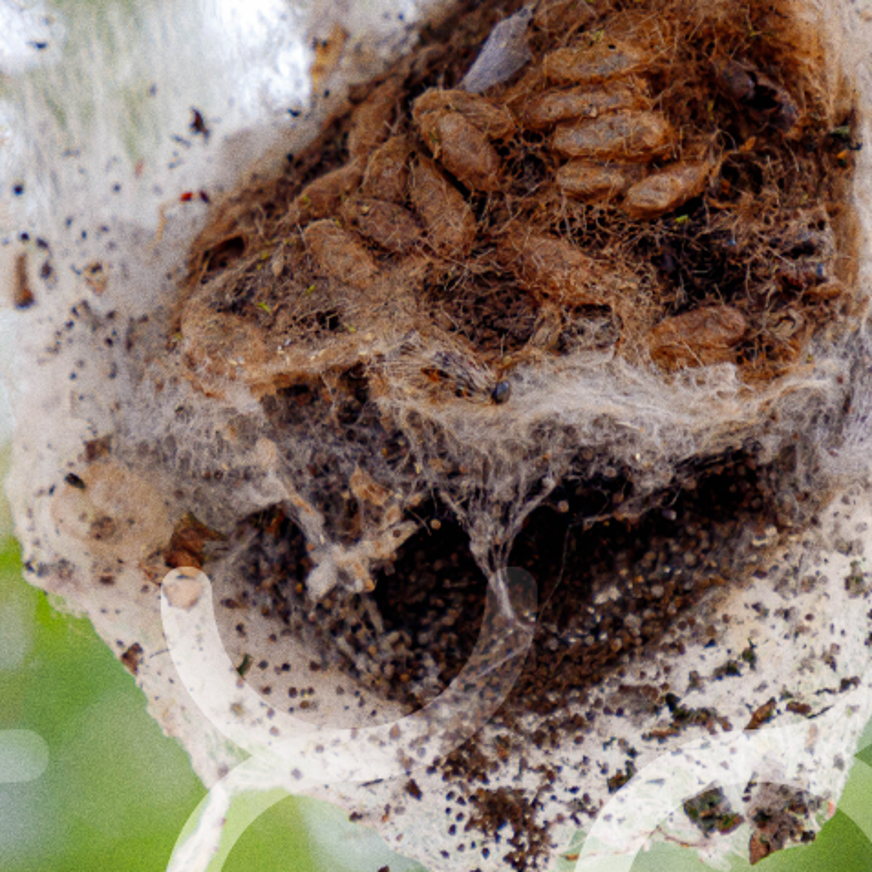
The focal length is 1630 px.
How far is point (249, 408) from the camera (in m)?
0.247
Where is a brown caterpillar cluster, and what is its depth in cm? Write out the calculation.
Position in the image: (547, 205)
Endpoints: (185, 300), (849, 123)
Size in the image = sqrt((849 - 185)^2 + (300 - 123)^2) = 687 px
Physical size: about 10.3 cm
Depth = focal length * physical size / size in the image = 1630 * 10.3 / 687 = 24.4 cm
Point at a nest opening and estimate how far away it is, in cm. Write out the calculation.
Position in the image: (569, 560)
Endpoints: (265, 615), (805, 514)
Size in the image = sqrt((805 - 265)^2 + (615 - 514)^2) = 549 px
Physical size: about 8.5 cm
Depth = focal length * physical size / size in the image = 1630 * 8.5 / 549 = 25.2 cm
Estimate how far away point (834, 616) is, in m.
0.254
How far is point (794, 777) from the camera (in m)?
0.261
